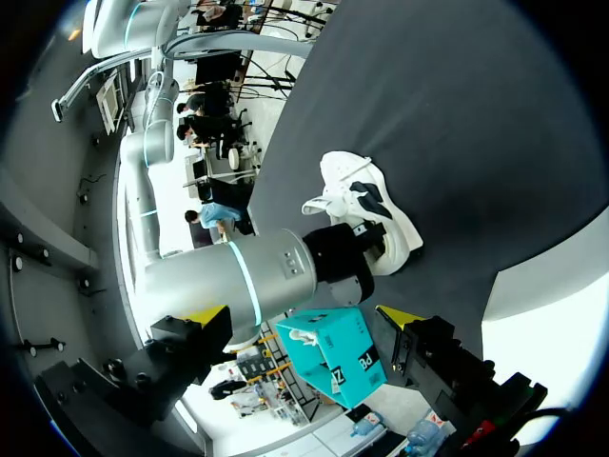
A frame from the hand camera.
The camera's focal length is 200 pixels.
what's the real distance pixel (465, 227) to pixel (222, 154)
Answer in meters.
3.558 meters
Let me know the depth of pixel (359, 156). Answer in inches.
15.1 inches
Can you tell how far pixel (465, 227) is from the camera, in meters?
0.242 meters
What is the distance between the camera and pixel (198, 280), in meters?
0.157 meters
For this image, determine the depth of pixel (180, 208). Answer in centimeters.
321.1 centimeters
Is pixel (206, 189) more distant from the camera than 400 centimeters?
no
